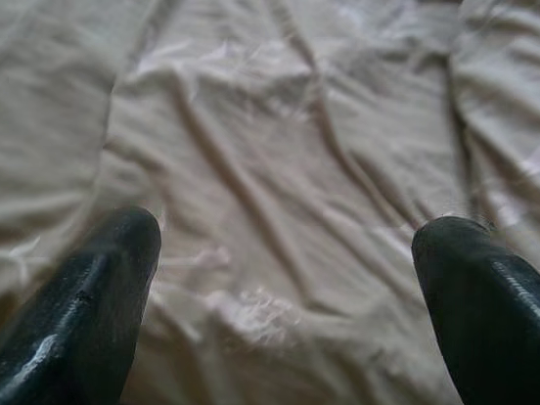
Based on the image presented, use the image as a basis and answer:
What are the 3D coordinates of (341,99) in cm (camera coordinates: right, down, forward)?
(7.7, -11.1, 42.7)

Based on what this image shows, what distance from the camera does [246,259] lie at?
329 millimetres

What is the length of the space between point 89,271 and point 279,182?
0.305 meters

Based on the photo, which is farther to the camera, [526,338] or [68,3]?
[68,3]

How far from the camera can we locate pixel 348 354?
12.50 inches

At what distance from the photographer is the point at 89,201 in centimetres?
30.9

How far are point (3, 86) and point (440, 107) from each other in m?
0.450

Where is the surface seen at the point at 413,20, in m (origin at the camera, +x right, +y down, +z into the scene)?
(0.187, -0.239, 0.522)

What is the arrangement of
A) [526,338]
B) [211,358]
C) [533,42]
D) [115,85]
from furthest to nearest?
[533,42] → [115,85] → [211,358] → [526,338]

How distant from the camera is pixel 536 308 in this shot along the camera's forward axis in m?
0.062

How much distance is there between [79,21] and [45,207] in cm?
19.5

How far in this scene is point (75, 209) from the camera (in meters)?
0.304

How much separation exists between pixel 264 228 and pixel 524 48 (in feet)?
1.069

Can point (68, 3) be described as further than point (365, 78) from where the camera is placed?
No

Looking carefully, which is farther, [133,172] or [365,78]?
[365,78]

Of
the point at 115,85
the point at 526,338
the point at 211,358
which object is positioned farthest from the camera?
the point at 115,85

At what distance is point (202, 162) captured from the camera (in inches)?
13.84

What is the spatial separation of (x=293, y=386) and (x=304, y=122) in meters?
0.248

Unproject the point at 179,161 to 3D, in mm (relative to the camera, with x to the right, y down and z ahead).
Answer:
(-80, -36, 345)

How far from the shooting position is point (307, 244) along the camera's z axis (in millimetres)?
350

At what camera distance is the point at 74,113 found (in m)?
0.337

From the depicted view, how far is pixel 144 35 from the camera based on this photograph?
1.278 feet

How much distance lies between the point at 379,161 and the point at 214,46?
0.207 m
